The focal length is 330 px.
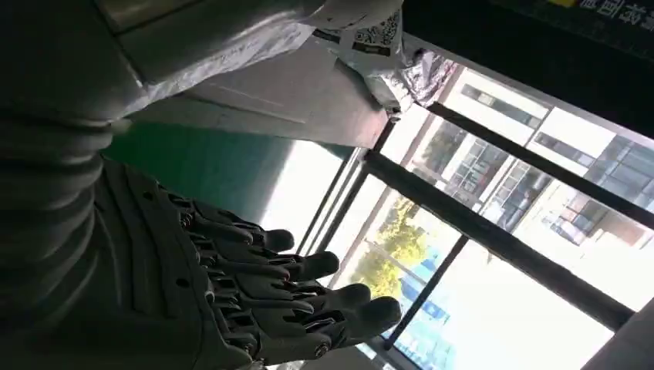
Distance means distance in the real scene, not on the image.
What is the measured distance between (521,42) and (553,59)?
0.101 feet

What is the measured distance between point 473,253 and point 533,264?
43.9 centimetres

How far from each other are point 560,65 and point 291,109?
0.278 meters

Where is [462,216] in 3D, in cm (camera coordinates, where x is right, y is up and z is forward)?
(113.5, -24.9, 281.5)

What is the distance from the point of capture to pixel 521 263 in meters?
2.613

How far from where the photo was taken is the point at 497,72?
0.308 meters

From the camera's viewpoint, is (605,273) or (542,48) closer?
(542,48)

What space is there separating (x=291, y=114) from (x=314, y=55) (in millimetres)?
75

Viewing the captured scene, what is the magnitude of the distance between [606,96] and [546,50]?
6.2cm

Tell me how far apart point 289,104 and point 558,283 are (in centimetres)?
286.9

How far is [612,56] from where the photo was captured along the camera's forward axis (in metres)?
0.269

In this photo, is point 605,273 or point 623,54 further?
point 605,273

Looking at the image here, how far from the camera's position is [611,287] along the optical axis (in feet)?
7.915

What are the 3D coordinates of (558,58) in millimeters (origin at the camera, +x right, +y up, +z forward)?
(199, 112, 284)

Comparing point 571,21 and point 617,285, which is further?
point 617,285

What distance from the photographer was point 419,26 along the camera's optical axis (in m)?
0.338

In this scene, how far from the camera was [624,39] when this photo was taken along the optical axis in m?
0.265

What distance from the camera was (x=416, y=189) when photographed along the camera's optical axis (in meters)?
2.981

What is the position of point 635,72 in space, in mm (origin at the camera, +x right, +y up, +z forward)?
(244, 92, 263)

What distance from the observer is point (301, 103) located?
1.391ft

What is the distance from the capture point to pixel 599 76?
27.3 cm
